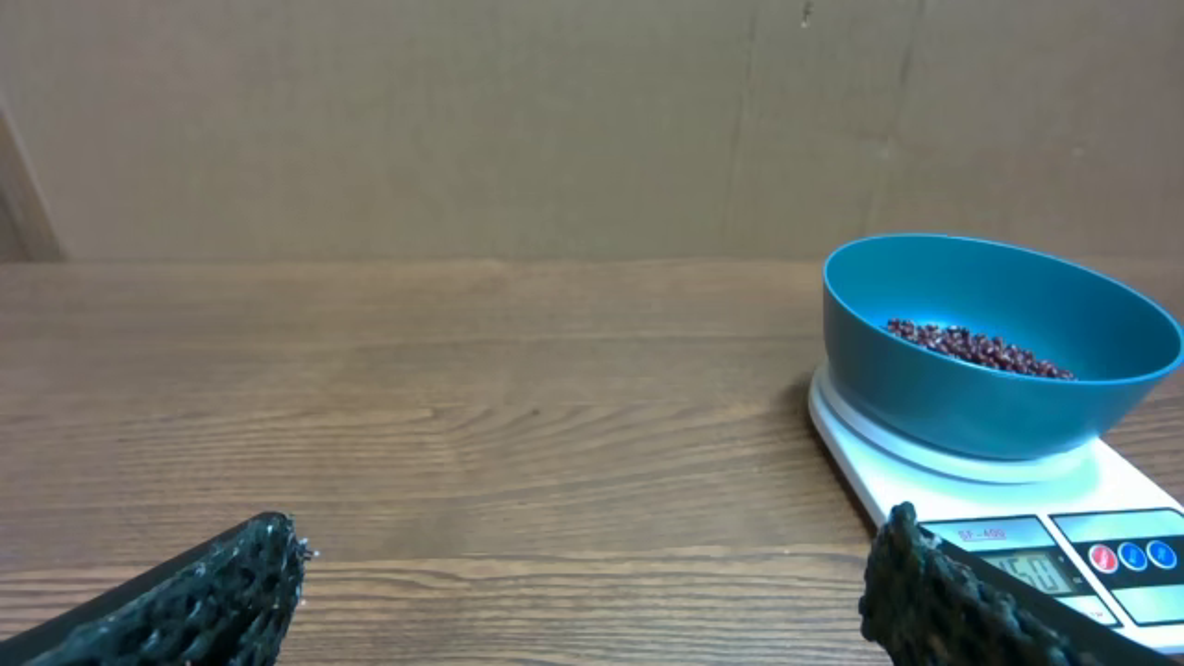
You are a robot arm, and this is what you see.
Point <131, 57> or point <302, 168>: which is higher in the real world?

Point <131, 57>

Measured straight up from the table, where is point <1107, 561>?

1.8 cm

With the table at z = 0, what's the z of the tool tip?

16.7 cm

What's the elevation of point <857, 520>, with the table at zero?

0.0 cm

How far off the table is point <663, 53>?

19.2 cm

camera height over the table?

24.5 cm

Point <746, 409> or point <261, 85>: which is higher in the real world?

Point <261, 85>

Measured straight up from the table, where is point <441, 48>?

19.5 cm

